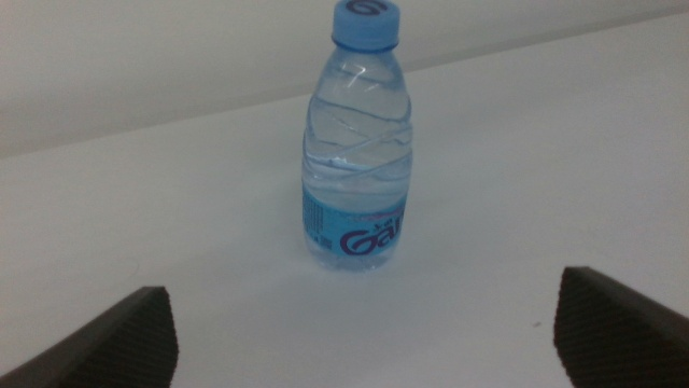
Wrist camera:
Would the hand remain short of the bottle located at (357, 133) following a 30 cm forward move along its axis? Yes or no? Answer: No.
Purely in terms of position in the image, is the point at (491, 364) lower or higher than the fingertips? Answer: Lower.
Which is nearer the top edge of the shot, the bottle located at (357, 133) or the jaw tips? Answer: The bottle located at (357, 133).
